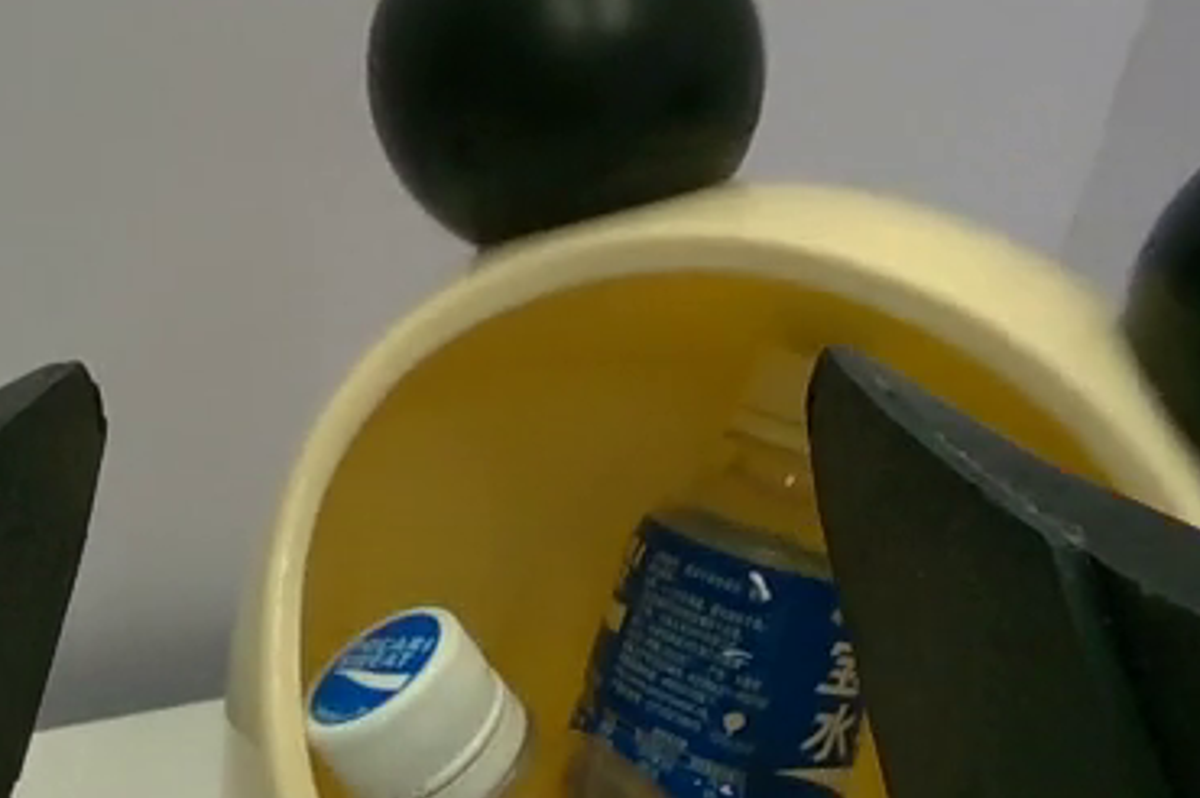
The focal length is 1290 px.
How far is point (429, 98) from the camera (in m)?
0.209
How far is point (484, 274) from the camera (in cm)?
21.0
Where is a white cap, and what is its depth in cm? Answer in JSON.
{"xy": [413, 695], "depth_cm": 18.8}
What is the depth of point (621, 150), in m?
0.204
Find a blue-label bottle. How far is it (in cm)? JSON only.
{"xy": [750, 689], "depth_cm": 25.4}
